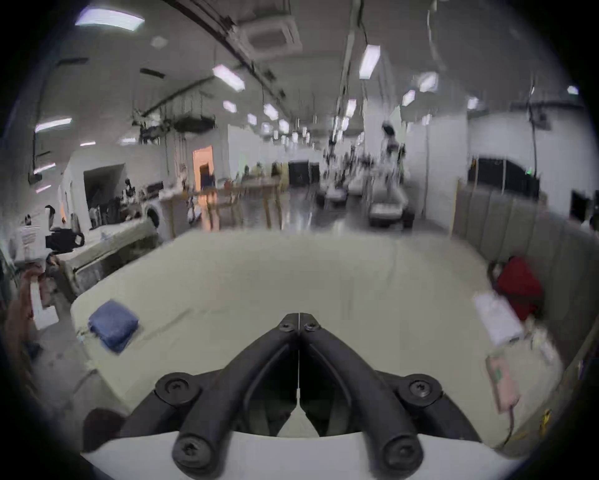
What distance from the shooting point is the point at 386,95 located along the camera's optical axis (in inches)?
155.55

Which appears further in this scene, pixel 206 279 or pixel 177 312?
pixel 206 279

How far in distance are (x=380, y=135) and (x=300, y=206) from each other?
3501 mm

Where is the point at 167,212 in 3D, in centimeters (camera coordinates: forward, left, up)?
(218.5, 200.0, 42.6)

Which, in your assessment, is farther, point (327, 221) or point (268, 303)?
point (327, 221)

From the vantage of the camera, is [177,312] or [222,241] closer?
[177,312]

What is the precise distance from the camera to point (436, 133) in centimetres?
198.7

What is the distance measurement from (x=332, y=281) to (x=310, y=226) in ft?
7.329

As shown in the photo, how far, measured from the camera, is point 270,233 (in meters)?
1.127

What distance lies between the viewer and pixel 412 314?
0.413 m

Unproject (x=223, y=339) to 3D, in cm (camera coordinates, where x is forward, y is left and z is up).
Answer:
(37.8, 19.2, -25.0)

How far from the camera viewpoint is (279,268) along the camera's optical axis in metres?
0.716

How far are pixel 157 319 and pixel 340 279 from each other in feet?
2.119

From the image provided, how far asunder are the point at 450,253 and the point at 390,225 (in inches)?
64.68

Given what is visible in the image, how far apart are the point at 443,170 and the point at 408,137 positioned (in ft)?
4.309

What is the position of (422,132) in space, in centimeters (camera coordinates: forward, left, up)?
(233.6, -226.3, 197.0)

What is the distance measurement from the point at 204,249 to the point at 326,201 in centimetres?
311.6

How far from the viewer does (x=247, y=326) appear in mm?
424

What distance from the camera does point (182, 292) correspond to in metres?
0.550

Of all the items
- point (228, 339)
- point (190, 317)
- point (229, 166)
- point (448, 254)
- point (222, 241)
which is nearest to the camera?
point (228, 339)

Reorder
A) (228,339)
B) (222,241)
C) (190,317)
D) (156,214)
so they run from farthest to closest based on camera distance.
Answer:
(156,214)
(222,241)
(190,317)
(228,339)

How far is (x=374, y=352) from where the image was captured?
328 millimetres

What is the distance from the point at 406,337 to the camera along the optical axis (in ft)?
1.145
